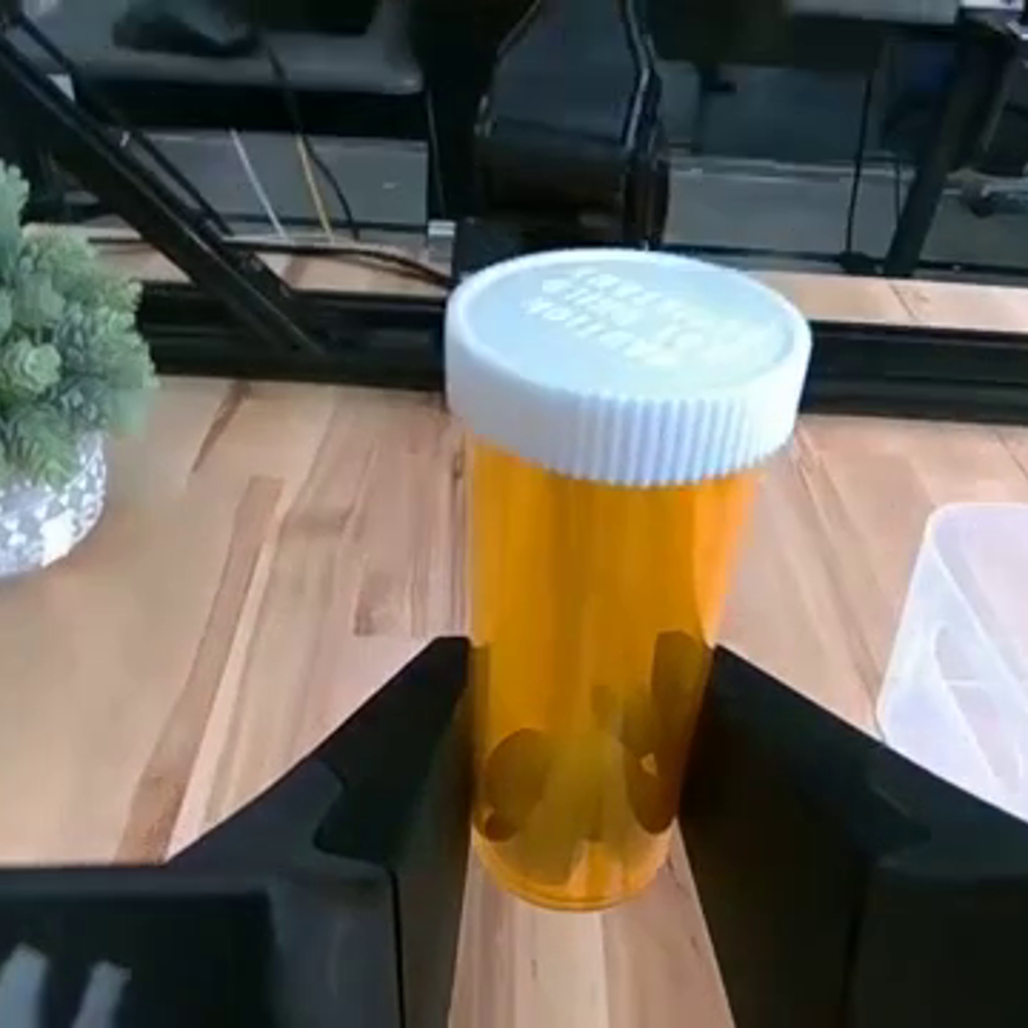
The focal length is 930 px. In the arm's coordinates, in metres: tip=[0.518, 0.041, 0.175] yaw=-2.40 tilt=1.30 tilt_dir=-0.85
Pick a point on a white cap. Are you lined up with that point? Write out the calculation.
White cap: pixel (629, 372)
Where the gripper would land if lowered vertically: (588, 670)
Gap right in the image ≈ -0.004 m
Gap up in the image ≈ -0.016 m (measured parallel to the ground, though from here the point appears above the landing spot)
Image right, in the arm's axes = (cos(yaw), sin(yaw)) = (cos(-2.40), sin(-2.40)) = (-0.737, -0.675)
Image up, in the arm's axes = (-sin(yaw), cos(yaw)) = (0.675, -0.737)
Move = gap right × image right + gap up × image up = -0.004 × (-0.737, -0.675) + (-0.016) × (0.675, -0.737) = (-0.008, 0.014) m
Goal = tip + move = (0.518, 0.041) + (-0.008, 0.014) = (0.510, 0.055) m
Length of the move = √((-0.008)² + 0.014²) = 0.016 m
Lined up (within 0.02 m)? 0.016 < 0.02, so yes
